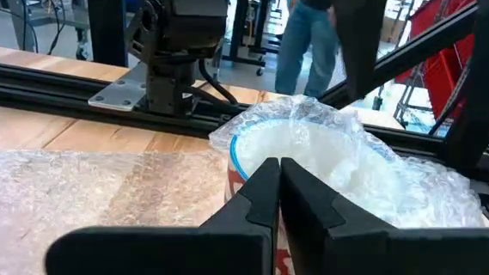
- Is the bubble wrap at <52, 192> inside 0.1 meters of the manipulator's finger tips?
- no
